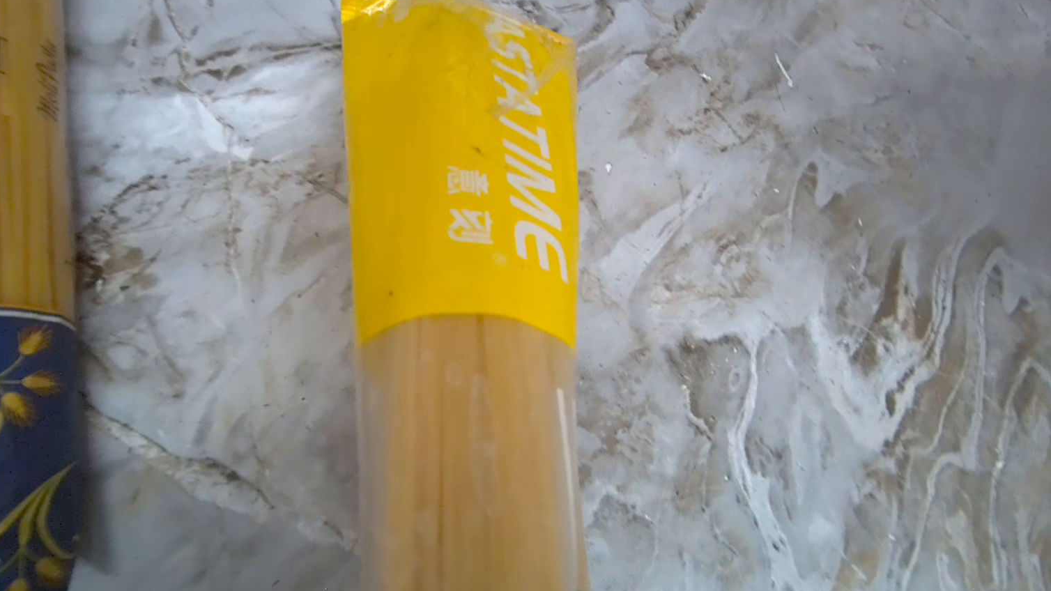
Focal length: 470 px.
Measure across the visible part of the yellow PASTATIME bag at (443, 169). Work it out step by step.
True span ≈ 6.0 cm
Edge pixels: (350, 171), (575, 168)
Span in pixels = √((575 - 350)² + (171 - 168)²) = 225 px
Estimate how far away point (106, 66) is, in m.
0.17
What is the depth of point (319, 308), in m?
0.16
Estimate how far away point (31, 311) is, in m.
0.13
